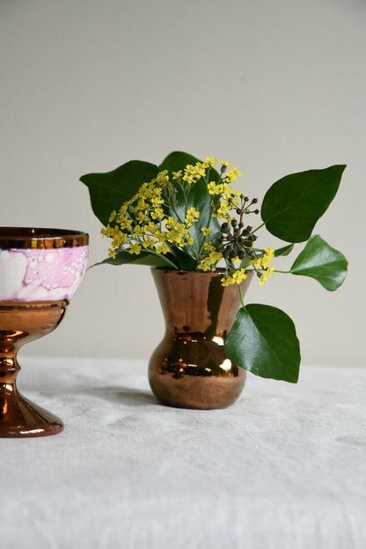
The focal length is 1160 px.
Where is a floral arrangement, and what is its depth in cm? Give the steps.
Pixel: (223, 239)
Opposite edges: (91, 173), (333, 289)
Apparent size = √((333 - 91)² + (289 - 173)²) = 268 px
True size ≈ 20.7 cm
Depth = focal length · true size / apparent size = 1160 · 20.7 / 268 = 89.6 cm
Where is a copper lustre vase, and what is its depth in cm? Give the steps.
Pixel: (196, 340)
Opposite edges: (194, 272), (196, 407)
Apparent size = √((196 - 194)² + (407 - 272)²) = 135 px
True size ≈ 10.6 cm
Depth = focal length · true size / apparent size = 1160 · 10.6 / 135 = 91.1 cm
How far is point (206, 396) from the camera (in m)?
0.905
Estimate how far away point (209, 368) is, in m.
0.894
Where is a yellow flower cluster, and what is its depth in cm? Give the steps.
Pixel: (175, 229)
Opposite edges: (120, 206), (274, 252)
Apparent size = √((274 - 120)² + (252 - 206)²) = 161 px
True size ≈ 12.3 cm
Depth = focal length · true size / apparent size = 1160 · 12.3 / 161 = 88.6 cm
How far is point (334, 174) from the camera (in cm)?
87.5
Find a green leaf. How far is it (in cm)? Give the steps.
Pixel: (193, 196)
Opposite edges: (177, 151), (209, 239)
Apparent size = √((209 - 177)² + (239 - 151)²) = 94 px
True size ≈ 7.5 cm
Depth = focal length · true size / apparent size = 1160 · 7.5 / 94 = 92.6 cm
